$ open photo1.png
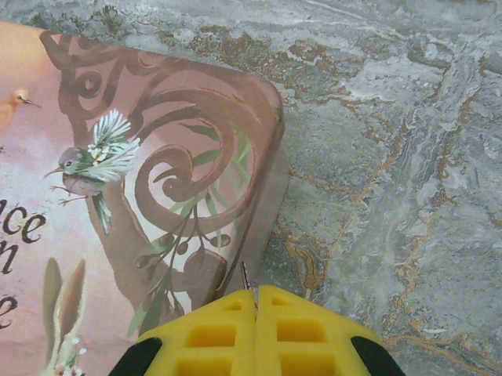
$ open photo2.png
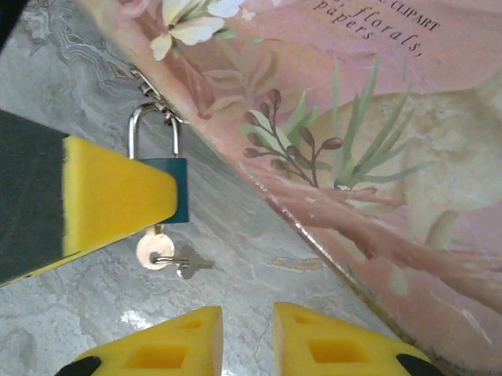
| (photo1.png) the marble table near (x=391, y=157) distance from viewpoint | 17.5 centimeters |
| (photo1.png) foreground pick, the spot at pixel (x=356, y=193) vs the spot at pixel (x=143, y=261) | the spot at pixel (x=143, y=261) |
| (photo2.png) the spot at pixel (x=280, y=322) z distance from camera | 7.8 centimeters |
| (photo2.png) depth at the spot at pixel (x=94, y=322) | 18.8 centimeters |
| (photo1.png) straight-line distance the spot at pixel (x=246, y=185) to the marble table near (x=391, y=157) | 11.4 centimeters |
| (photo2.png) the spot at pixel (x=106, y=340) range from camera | 18.4 centimeters |
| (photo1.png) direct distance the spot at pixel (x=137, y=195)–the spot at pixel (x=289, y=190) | 10.1 centimeters |
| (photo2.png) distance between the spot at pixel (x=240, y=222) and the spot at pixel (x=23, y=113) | 18.9 centimeters |
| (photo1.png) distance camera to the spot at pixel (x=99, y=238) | 9.7 centimeters |
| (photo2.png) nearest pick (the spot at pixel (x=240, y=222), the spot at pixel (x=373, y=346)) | the spot at pixel (x=373, y=346) |
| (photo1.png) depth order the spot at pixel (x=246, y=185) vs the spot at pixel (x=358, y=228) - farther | the spot at pixel (x=358, y=228) |
